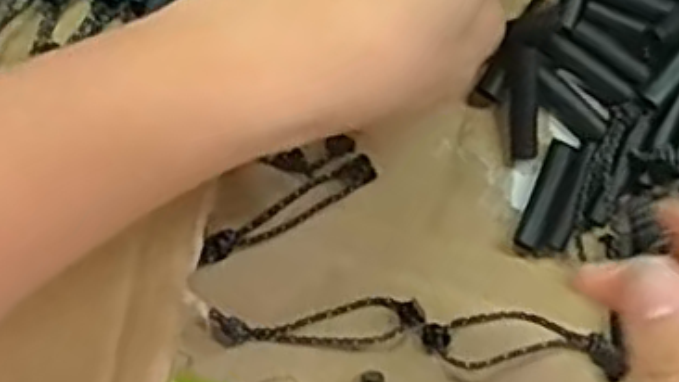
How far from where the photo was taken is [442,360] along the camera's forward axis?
1.120 ft

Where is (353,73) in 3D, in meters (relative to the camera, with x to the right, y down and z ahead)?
(0.004, -0.030, 0.269)

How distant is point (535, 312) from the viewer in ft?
1.121

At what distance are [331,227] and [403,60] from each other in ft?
0.293

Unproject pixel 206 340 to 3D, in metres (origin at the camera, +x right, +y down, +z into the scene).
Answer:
(-0.043, 0.049, 0.345)

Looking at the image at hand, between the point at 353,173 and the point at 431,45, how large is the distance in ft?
0.264

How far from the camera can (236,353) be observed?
345 mm

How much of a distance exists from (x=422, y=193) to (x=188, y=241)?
3.17 inches

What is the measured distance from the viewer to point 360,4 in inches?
10.66

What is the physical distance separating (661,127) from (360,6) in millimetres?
126

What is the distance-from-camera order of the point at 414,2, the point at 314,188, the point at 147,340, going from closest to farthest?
1. the point at 414,2
2. the point at 147,340
3. the point at 314,188

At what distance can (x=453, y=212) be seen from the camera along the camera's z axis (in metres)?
0.351

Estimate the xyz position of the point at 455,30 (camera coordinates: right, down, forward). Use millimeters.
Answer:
(31, -43, 283)

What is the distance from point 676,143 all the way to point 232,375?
6.48 inches

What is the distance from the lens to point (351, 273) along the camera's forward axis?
0.348 m

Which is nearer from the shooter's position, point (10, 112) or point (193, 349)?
point (10, 112)

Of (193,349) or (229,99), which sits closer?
(229,99)

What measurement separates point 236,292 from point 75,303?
5.1cm

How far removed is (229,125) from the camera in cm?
26.1

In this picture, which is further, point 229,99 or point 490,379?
point 490,379

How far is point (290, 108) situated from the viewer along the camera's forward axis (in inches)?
10.46

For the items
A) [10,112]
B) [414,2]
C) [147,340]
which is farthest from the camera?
[147,340]

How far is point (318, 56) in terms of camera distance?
266 millimetres
